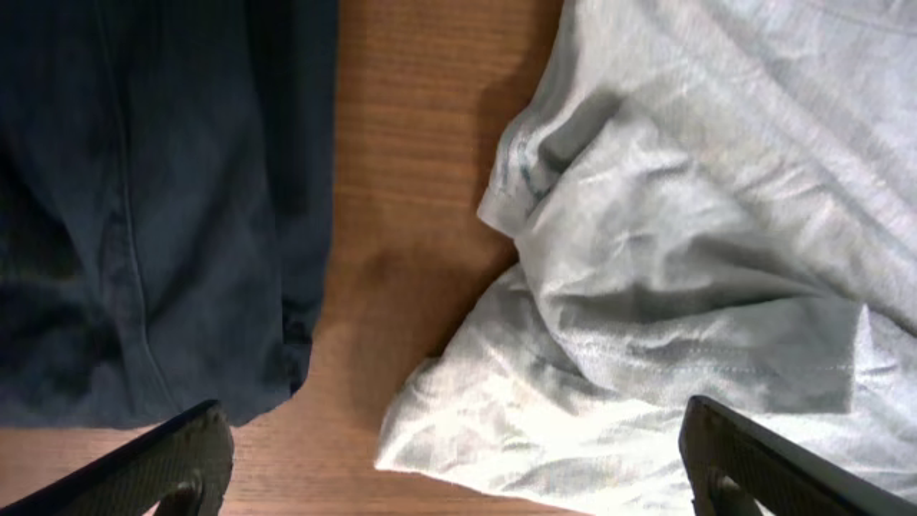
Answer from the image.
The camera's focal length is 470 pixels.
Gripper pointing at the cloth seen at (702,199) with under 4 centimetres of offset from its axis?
no
